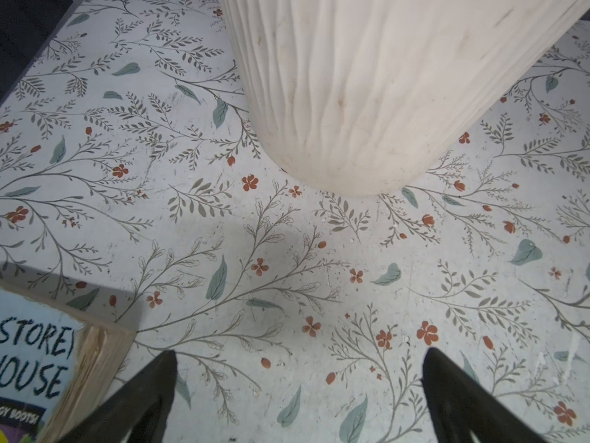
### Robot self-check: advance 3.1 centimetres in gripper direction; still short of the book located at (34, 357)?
yes

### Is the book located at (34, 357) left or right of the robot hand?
left

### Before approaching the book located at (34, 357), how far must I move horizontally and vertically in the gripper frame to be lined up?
16.9 centimetres left, then 5.7 centimetres down

